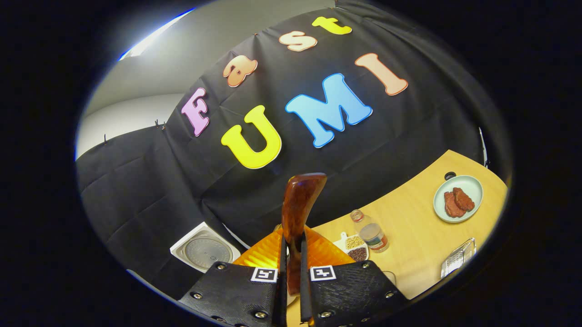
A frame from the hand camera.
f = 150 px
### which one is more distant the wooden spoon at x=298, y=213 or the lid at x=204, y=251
The lid

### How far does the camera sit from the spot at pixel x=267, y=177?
Approximately 818 mm

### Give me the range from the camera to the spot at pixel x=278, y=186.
Approximately 825 mm

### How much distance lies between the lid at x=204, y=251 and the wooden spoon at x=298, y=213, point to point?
Approximately 566 mm

